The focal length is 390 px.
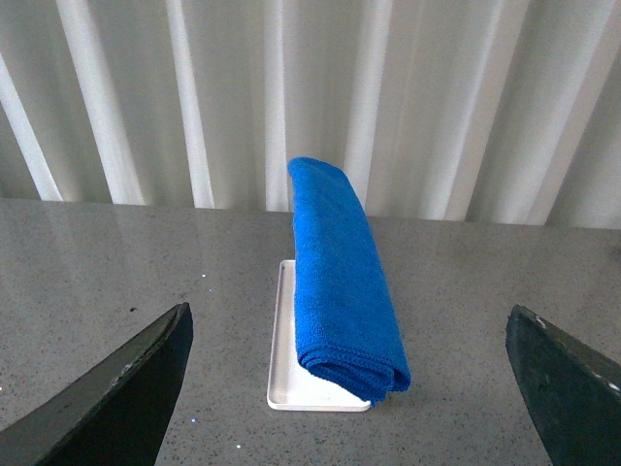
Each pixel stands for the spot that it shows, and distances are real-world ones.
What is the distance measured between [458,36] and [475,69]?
0.185 ft

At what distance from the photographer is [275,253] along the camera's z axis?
0.62 m

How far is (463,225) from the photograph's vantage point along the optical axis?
2.409ft

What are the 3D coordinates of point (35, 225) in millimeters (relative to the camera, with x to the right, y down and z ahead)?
(-479, -24, 668)

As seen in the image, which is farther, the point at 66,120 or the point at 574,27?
the point at 66,120

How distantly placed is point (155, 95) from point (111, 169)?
0.523 ft

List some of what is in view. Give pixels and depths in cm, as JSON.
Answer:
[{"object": "white tray", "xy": [291, 378], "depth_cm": 41.2}, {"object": "towel", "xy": [340, 271], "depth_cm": 36.9}]

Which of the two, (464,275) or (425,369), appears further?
(464,275)

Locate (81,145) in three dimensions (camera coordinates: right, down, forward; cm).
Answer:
(-42.5, -17.5, 71.5)

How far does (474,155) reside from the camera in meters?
0.67

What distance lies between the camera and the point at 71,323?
0.47m

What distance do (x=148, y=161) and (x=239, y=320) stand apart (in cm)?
39.3

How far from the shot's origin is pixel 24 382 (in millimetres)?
397

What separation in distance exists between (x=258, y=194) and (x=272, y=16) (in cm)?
32.0

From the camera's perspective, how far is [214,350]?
444 mm

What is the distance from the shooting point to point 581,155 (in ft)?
2.31

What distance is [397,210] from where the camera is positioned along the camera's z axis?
77.6 centimetres

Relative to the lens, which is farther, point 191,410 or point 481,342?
point 481,342
